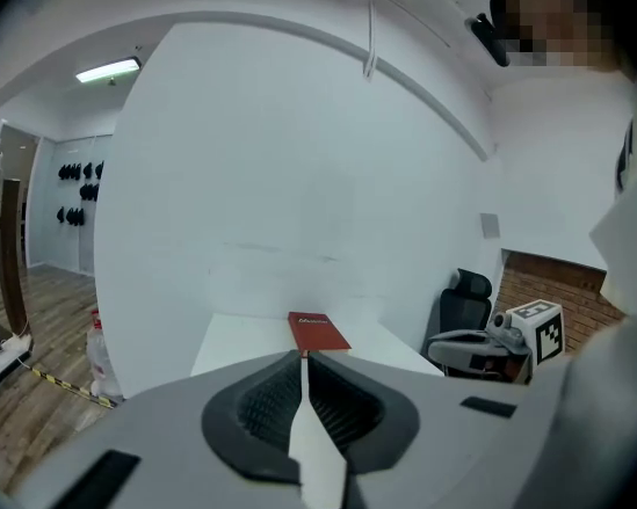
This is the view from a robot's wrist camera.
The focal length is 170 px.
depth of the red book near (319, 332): 590 millimeters.
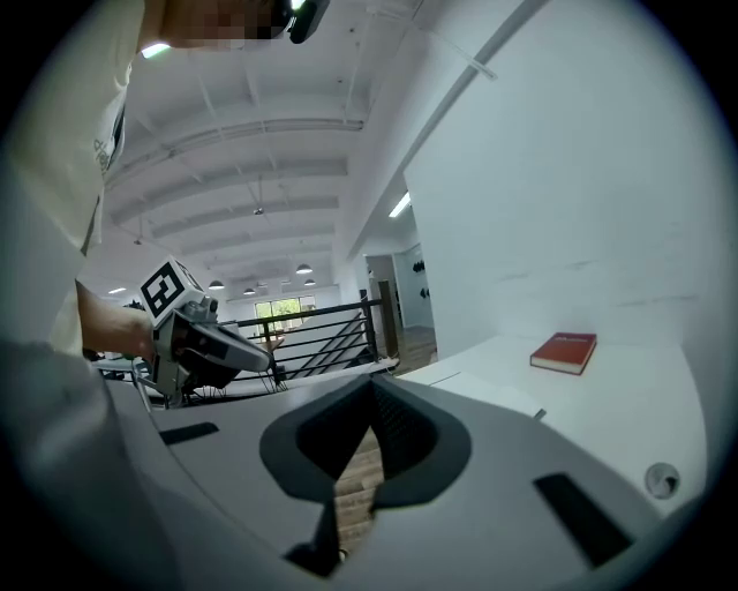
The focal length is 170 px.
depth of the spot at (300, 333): 3152 millimeters.
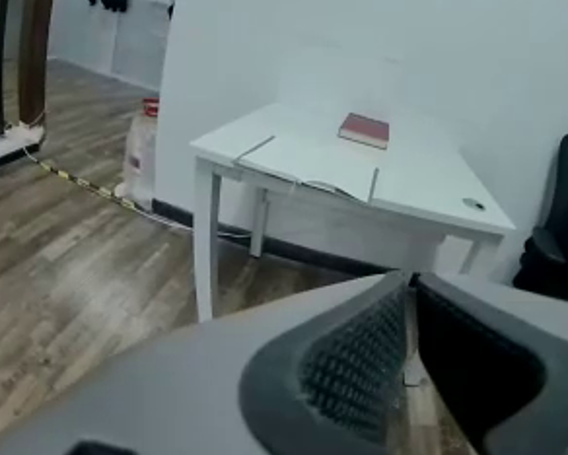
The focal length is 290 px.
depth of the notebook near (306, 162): 701 millimeters.
